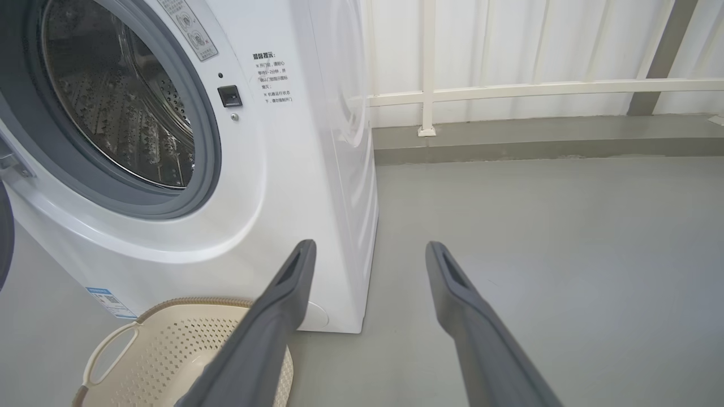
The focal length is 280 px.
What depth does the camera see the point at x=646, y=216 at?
~69.3 centimeters
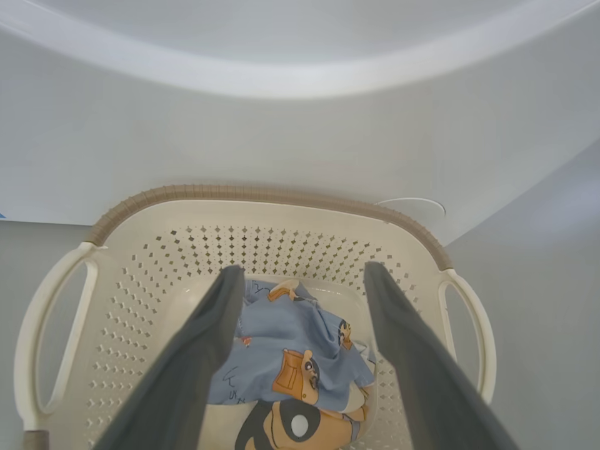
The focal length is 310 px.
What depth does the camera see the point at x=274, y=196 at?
~26.9 centimeters
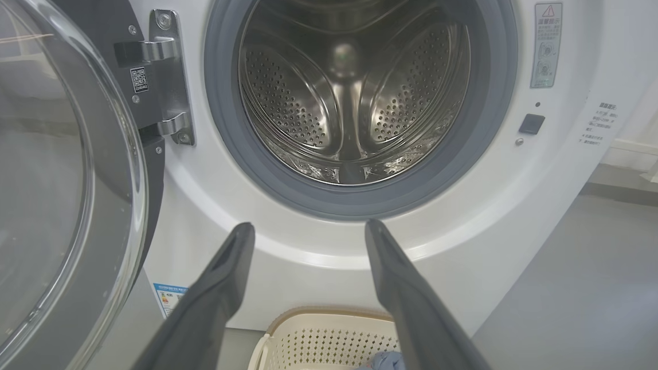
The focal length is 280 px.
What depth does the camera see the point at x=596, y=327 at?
~65.9 centimeters
